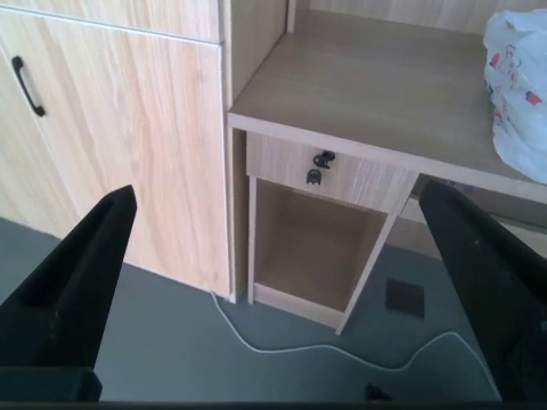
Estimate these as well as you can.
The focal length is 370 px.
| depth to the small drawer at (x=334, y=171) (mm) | 644 |
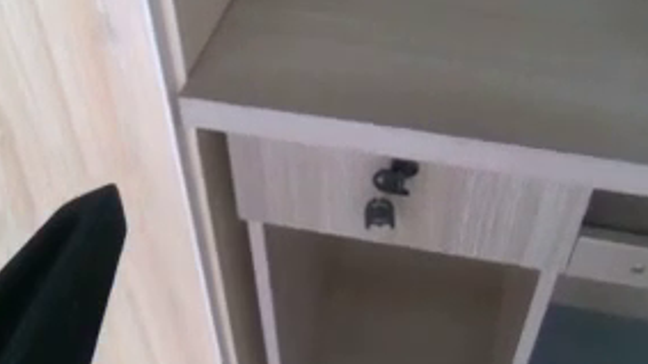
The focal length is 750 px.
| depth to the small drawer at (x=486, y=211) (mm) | 601 |
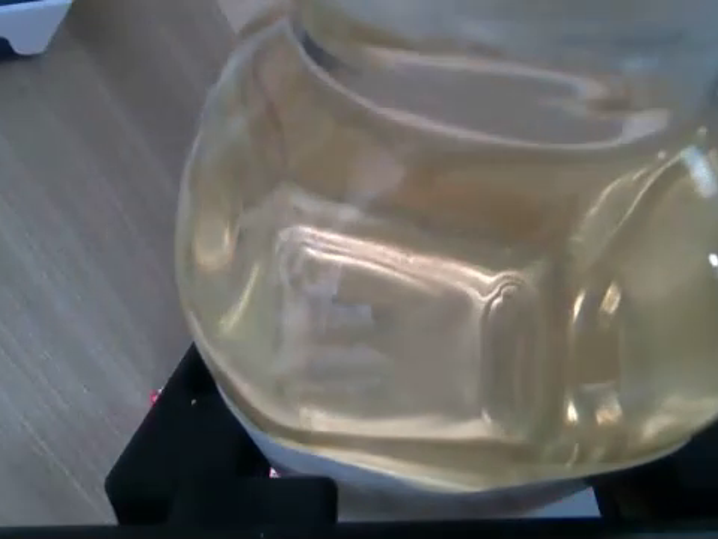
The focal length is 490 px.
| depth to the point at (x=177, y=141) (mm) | 451 |
